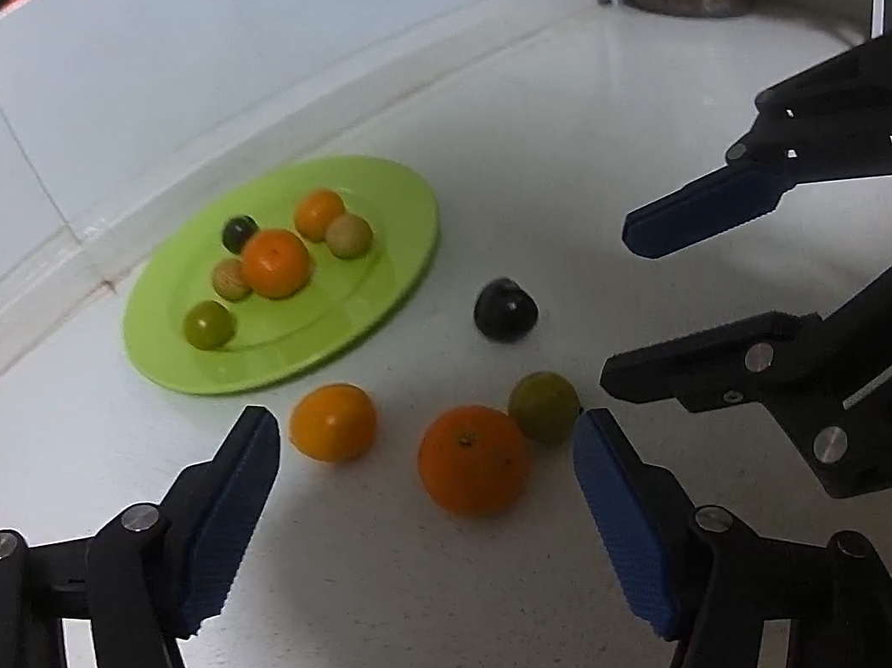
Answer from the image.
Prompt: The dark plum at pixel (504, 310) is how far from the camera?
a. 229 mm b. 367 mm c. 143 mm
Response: a

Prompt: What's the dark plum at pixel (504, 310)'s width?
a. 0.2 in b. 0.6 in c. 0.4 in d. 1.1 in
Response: d

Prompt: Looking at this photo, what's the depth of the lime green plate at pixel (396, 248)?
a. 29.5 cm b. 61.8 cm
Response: a

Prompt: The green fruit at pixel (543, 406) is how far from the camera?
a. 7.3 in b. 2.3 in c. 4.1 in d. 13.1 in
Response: a

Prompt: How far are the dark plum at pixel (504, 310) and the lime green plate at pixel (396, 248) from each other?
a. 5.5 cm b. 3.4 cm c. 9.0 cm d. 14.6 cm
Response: c

